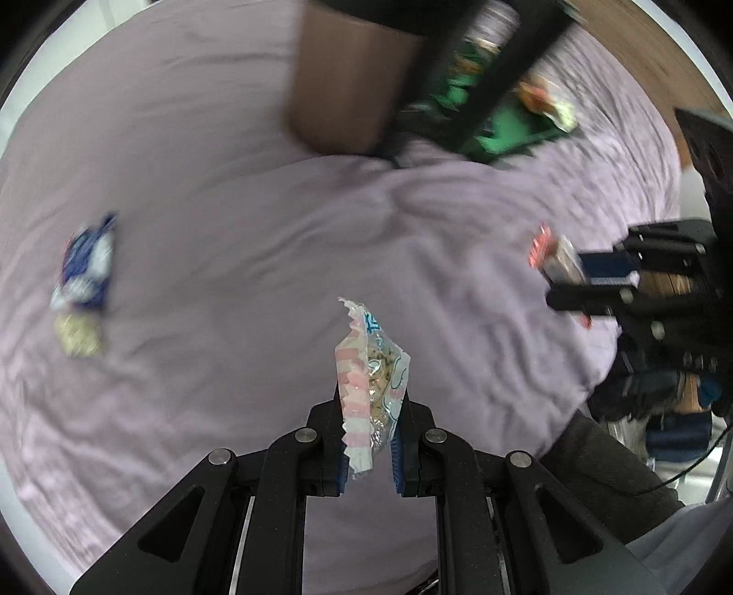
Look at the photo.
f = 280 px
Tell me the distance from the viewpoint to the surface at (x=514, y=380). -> Roughly 20.4 centimeters
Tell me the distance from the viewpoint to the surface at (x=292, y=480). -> Roughly 5.8 centimeters
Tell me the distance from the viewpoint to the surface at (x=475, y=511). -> Roughly 4.8 centimeters
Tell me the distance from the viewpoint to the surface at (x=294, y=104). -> Roughly 19.1 centimeters
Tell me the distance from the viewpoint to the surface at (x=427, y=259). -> Roughly 20.6 centimeters
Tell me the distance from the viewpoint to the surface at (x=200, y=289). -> Roughly 17.6 centimeters
